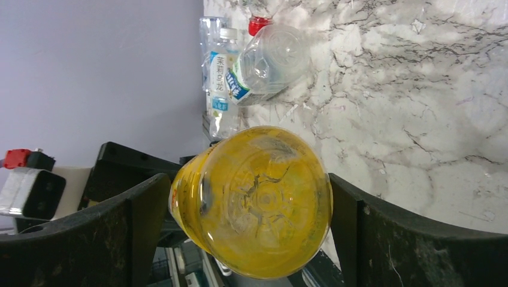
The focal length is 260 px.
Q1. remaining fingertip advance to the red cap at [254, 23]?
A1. Around 10.1 in.

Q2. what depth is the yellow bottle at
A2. Around 4.9 in.

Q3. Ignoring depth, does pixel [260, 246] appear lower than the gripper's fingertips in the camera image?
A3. Yes.

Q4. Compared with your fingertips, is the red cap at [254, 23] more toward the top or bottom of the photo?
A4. Top.

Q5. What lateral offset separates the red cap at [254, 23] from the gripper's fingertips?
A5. Right by 0.3 in.

